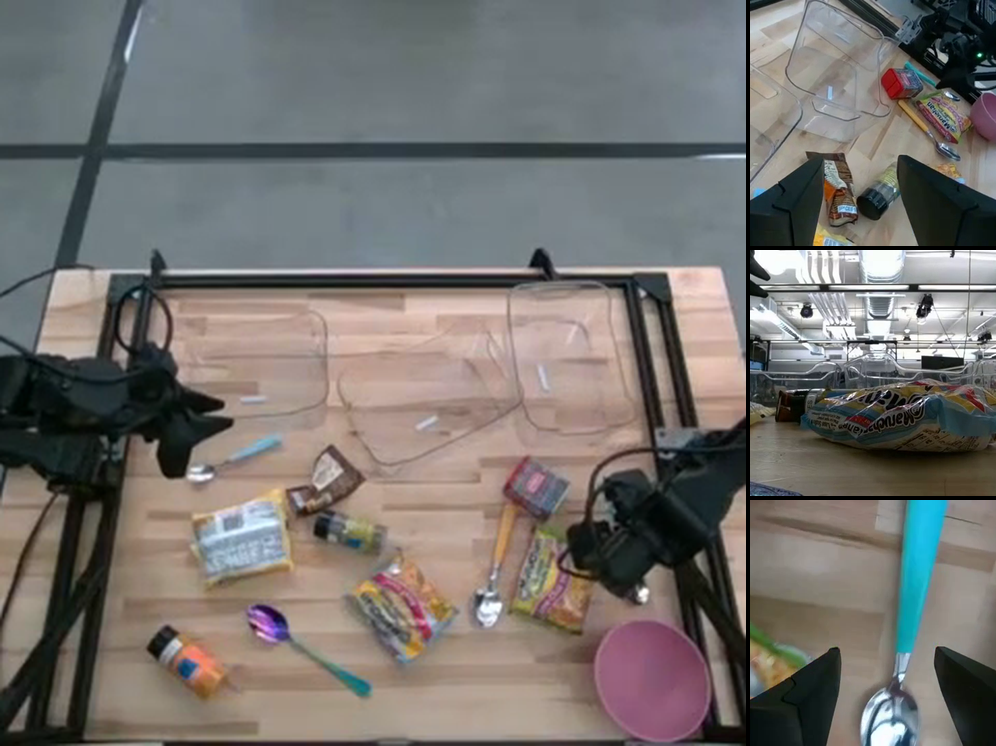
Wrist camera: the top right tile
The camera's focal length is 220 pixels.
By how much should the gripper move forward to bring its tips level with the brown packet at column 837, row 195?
about 16.4 centimeters

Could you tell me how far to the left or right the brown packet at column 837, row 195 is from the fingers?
1.8 centimeters to the left

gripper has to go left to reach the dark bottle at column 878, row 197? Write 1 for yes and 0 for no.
0

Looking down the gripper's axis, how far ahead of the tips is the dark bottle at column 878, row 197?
about 17.5 centimeters

